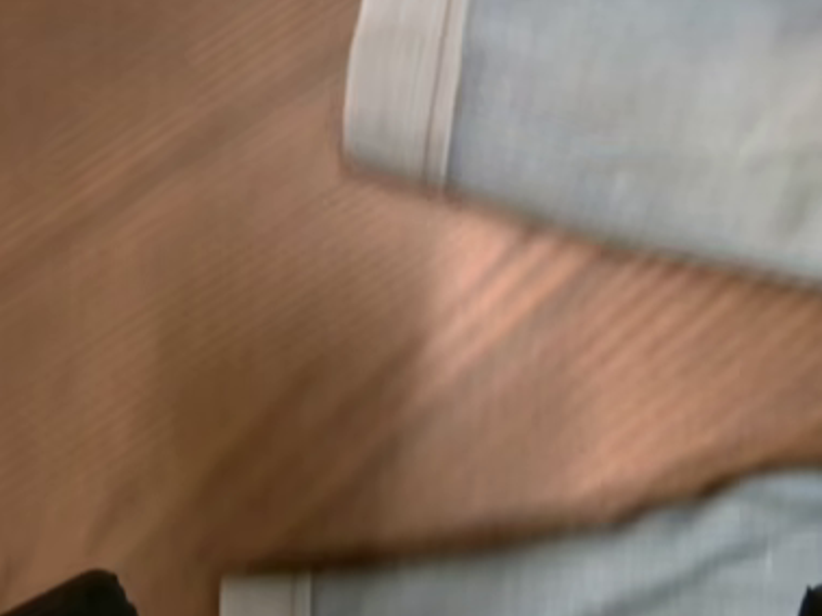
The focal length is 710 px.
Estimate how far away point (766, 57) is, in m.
0.27
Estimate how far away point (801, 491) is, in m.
0.28
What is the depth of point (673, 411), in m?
0.28
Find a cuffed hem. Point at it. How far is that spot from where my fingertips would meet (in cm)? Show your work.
Where the fingertips would meet: pixel (458, 609), depth ≈ 9.5 cm
Cuffed hem: pixel (406, 46), depth ≈ 25.7 cm
Forward = object depth - fingertip depth = 25.7 - 9.5 = 16.2 cm
Right of the fingertips ≈ -2.0 cm
Down from the fingertips ≈ -14.8 cm
Straight-line distance = √(forward² + right² + down²) = √(16.2² + (-2.0)² + (-14.8)²) = 22.0 cm
